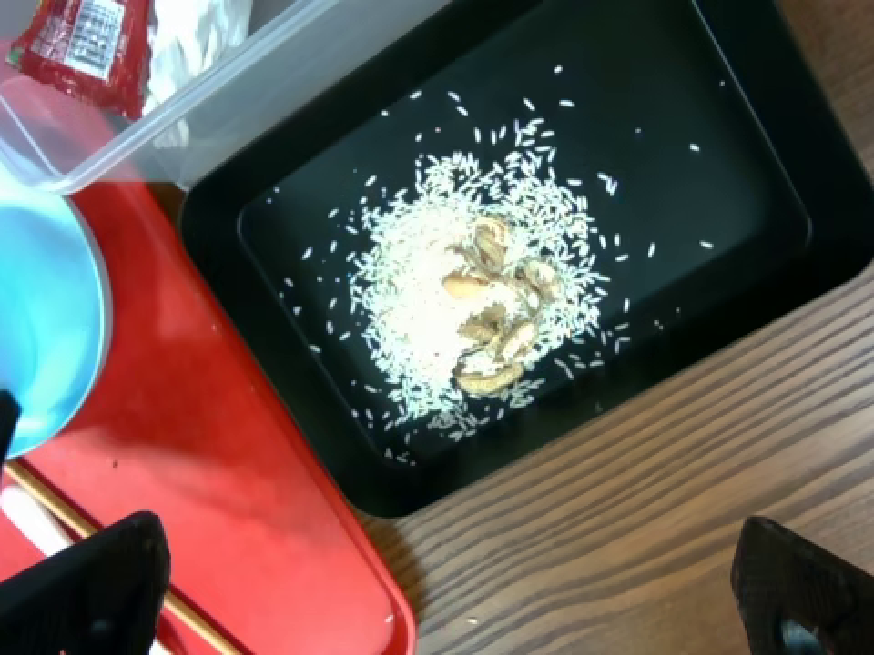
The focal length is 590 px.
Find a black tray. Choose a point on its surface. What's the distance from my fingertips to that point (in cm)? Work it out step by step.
Where the fingertips would meet: pixel (448, 542), depth ≈ 9.5 cm
Black tray: pixel (683, 73), depth ≈ 27.2 cm
Ahead = object depth − fingertip depth = 27.2 − 9.5 = 17.7 cm
Right of the fingertips ≈ 10.8 cm
Down from the fingertips ≈ -15.2 cm
Total distance = √(ahead² + right² + down²) = √(17.7² + 10.8² + (-15.2)²) = 25.7 cm
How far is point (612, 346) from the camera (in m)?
0.297
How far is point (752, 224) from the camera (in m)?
0.280
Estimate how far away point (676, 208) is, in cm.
28.2
